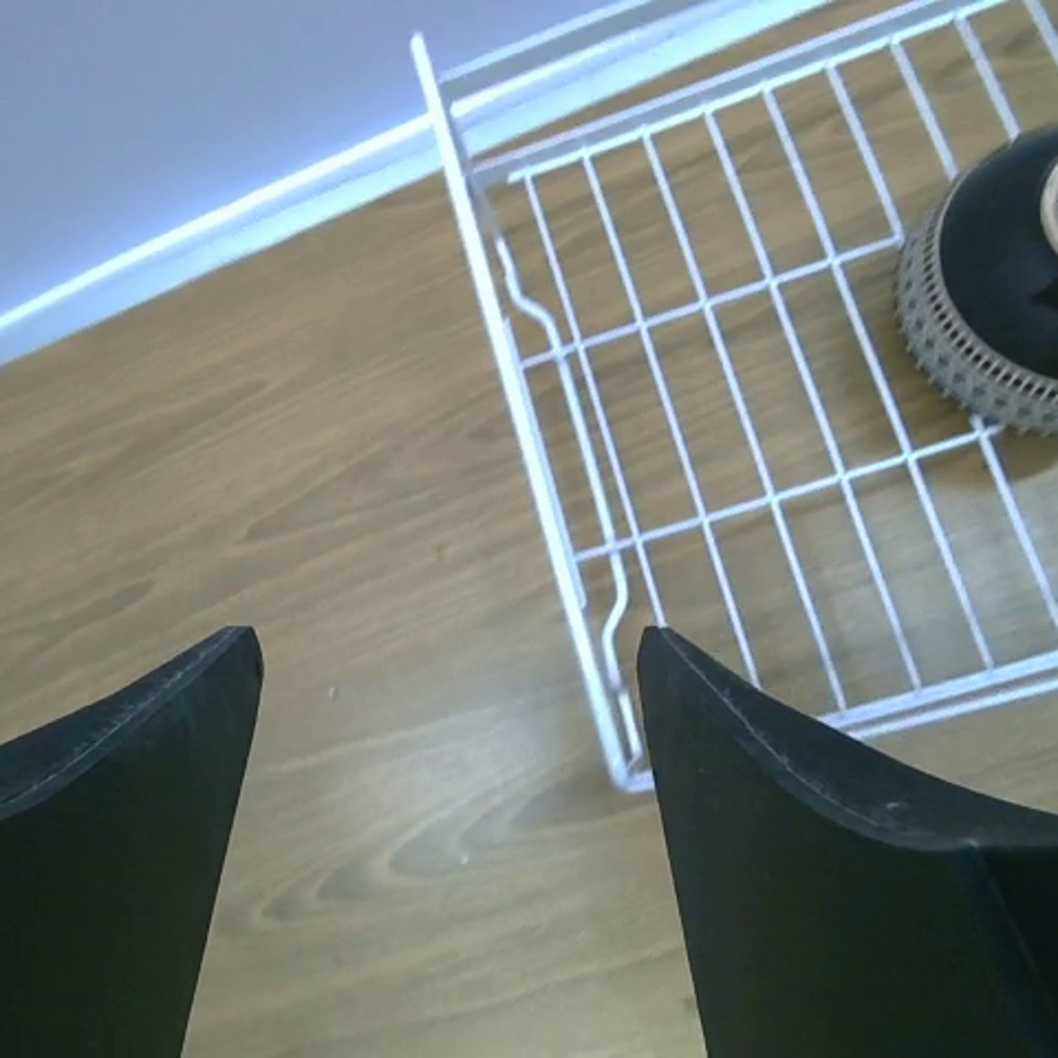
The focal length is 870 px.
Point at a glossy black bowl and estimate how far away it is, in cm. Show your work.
Location: (1041, 274)
Opposite edges: (1039, 131), (1039, 430)
Apparent size = 430 - 131 = 299 px
Physical size ≈ 10.0 cm
Distance from the camera = focal length * physical size / apparent size = 870 * 10.0 / 299 = 29.1 cm
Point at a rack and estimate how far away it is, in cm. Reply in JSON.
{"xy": [752, 483], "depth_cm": 37.6}
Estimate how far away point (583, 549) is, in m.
0.39
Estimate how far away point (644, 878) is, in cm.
35.5
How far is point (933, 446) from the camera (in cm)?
36.0
